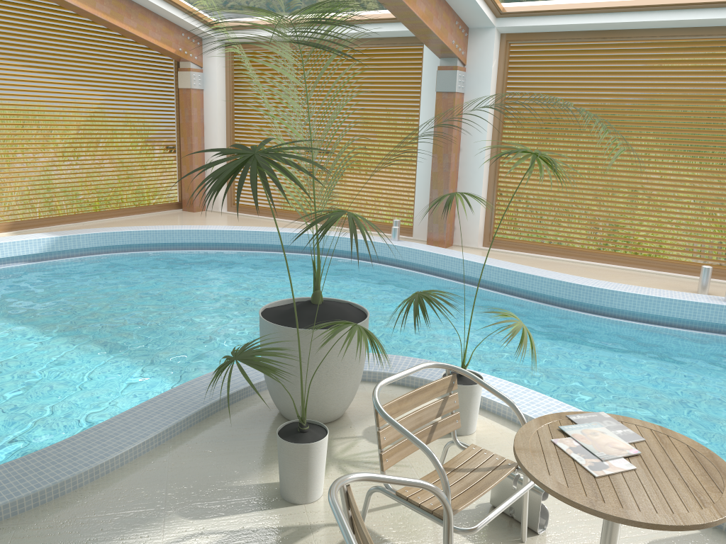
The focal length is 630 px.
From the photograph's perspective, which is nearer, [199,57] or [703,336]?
[703,336]

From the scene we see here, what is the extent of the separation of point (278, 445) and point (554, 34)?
730 cm

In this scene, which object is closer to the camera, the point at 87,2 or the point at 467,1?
the point at 467,1

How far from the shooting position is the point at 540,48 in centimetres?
872

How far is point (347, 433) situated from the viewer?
12.0 feet

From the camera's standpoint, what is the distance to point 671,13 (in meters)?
7.42

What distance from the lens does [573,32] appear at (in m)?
8.21

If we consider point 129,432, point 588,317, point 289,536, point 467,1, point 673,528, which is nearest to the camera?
point 673,528

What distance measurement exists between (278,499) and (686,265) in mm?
6892

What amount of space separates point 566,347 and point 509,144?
4.11 metres

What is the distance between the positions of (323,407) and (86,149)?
1405cm

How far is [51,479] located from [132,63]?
9447 mm

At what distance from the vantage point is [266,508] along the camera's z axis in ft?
9.61

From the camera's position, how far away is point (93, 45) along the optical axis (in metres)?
10.2

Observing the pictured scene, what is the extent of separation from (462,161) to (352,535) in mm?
7918

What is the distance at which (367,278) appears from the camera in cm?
829

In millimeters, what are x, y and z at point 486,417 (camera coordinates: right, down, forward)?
(773, 910, 3928)

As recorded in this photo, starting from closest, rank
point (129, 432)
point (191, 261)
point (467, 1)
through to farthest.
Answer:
point (129, 432) < point (467, 1) < point (191, 261)

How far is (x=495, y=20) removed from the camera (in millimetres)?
8430

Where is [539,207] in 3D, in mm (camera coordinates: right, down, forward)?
(4548, -1668, 16165)

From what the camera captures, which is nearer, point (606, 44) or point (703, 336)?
point (703, 336)

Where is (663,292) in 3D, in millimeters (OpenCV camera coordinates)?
(3264, 220, 6835)

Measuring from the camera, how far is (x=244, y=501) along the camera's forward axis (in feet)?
9.77
